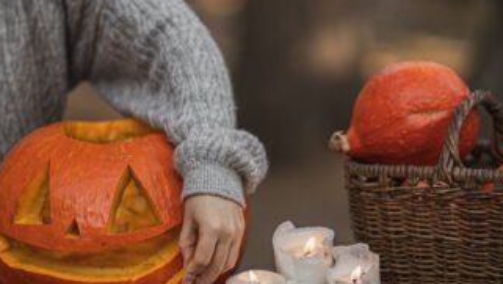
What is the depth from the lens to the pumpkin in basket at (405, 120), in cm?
175.2
